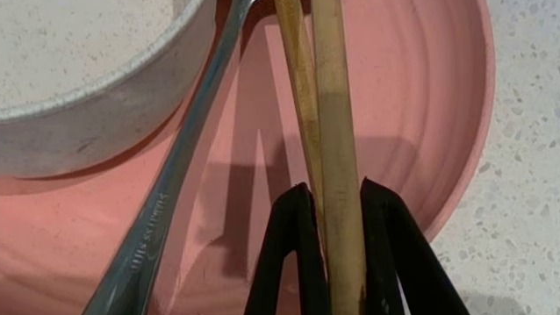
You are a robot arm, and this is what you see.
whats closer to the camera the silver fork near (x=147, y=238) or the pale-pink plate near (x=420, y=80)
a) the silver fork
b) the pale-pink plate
a

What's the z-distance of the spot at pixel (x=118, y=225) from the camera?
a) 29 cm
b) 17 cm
b

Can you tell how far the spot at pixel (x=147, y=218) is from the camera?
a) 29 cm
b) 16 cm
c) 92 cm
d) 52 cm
b

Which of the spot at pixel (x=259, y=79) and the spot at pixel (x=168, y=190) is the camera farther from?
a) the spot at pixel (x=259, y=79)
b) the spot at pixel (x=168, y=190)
a

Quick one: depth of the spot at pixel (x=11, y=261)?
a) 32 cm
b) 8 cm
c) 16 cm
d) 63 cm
c

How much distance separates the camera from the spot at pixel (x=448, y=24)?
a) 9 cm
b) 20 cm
b

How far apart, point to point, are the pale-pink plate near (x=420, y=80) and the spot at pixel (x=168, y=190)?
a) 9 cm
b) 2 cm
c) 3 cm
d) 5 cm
a

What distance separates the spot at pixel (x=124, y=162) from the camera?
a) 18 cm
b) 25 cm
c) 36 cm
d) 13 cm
a

